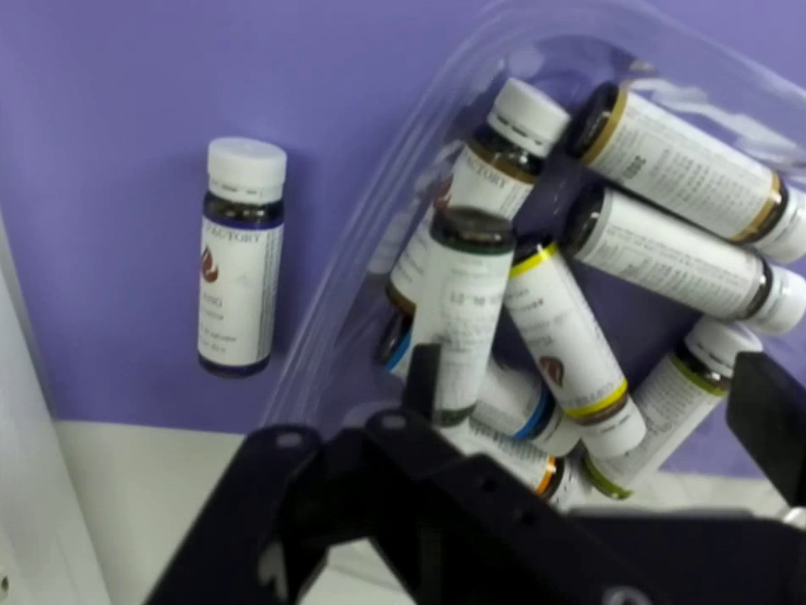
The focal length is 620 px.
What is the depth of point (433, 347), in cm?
15.3
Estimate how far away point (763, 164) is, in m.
0.193
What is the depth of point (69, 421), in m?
0.250
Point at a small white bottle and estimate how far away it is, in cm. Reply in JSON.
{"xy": [680, 393], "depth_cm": 21.1}
